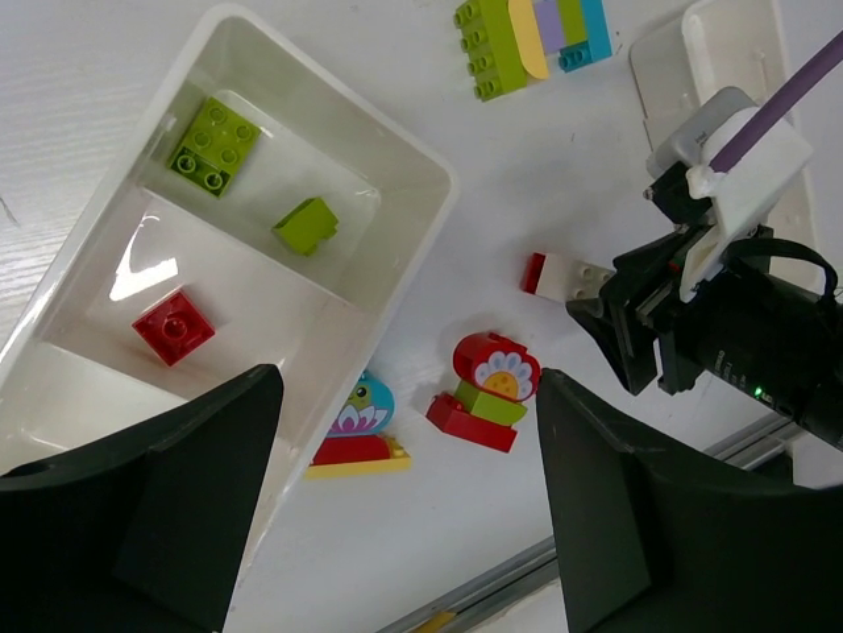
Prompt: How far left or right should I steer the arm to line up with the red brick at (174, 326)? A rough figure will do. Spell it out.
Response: One hundred thirty-seven millimetres left.

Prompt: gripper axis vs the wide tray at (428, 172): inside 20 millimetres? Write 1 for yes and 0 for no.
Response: 0

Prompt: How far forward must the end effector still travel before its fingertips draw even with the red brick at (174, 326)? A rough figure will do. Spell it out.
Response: One hundred three millimetres.

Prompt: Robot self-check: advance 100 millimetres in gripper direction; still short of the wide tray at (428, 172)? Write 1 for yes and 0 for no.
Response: 1

